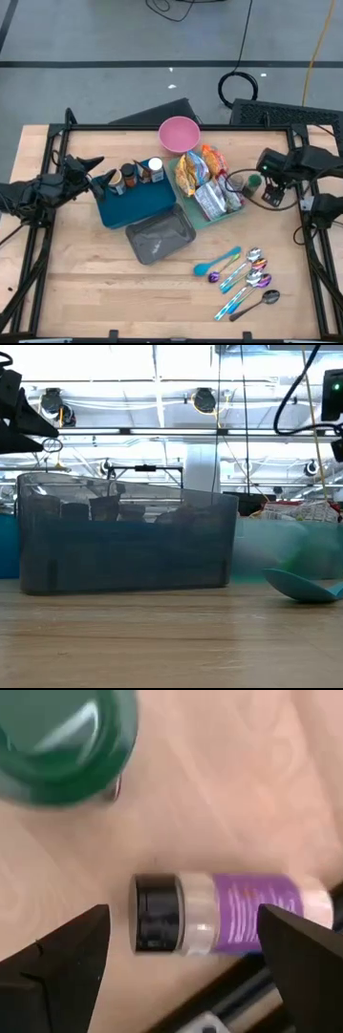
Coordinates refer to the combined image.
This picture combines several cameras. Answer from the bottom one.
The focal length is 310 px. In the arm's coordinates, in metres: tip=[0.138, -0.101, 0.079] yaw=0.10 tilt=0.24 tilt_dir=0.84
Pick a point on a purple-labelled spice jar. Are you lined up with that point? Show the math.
Purple-labelled spice jar: pixel (228, 916)
Going straight down, the gripper lands at: (156, 878)
Gap right in the picture ≈ 0.034 m
Gap up in the picture ≈ -0.018 m
Picture right, in the arm's axes = (cos(yaw), sin(yaw)) = (cos(0.10), sin(0.10)) = (0.995, 0.100)
Picture up, in the arm's axes = (-sin(yaw), cos(yaw)) = (-0.100, 0.995)
Move = gap right · picture right + gap up · picture up = 0.034 · (0.995, 0.100) + (-0.018) · (-0.100, 0.995) = (0.036, -0.015) m
Target = tip + move = (0.138, -0.101) + (0.036, -0.015) = (0.174, -0.116) m
Distance to move = √(0.036² + (-0.015)²) = 0.039 m
Lined up (within 0.02 m)? 0.039 ≥ 0.02, so no
